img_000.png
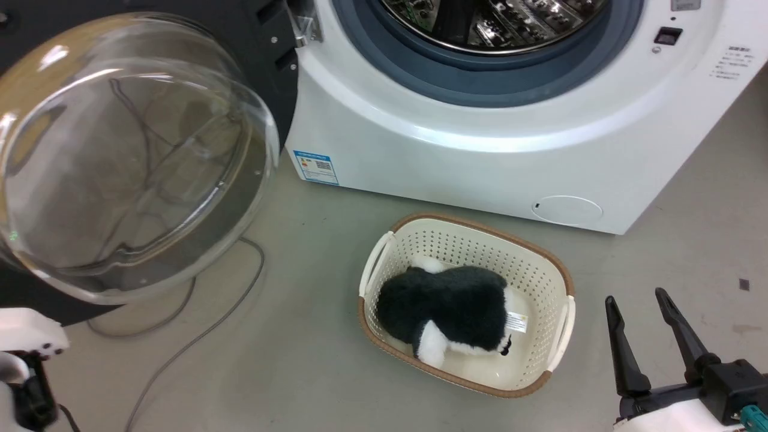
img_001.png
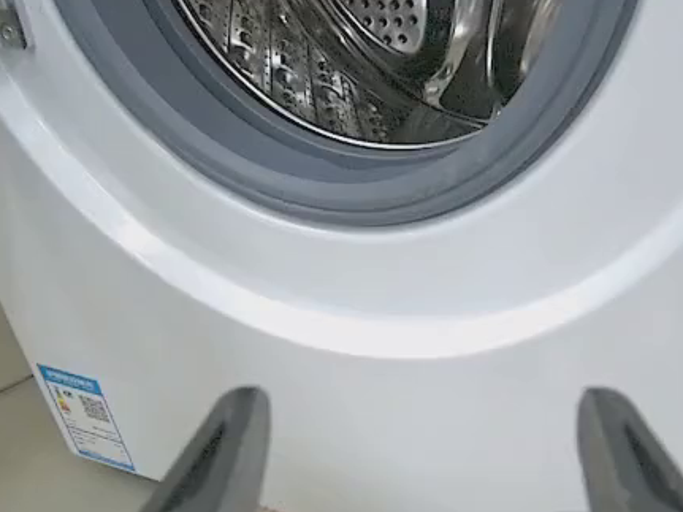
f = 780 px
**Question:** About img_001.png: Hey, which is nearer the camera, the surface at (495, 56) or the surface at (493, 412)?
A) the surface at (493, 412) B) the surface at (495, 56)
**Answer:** A

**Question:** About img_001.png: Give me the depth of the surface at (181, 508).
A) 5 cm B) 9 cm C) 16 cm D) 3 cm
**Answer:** B

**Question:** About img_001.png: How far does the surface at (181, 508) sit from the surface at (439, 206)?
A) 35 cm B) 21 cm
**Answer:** A

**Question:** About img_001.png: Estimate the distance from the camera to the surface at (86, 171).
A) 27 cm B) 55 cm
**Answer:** B

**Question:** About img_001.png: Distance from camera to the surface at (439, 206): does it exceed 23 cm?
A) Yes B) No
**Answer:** A

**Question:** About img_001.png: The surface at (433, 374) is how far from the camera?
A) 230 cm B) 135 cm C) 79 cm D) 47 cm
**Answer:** D

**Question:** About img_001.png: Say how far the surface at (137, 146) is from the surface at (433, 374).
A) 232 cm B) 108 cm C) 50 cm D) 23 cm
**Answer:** D

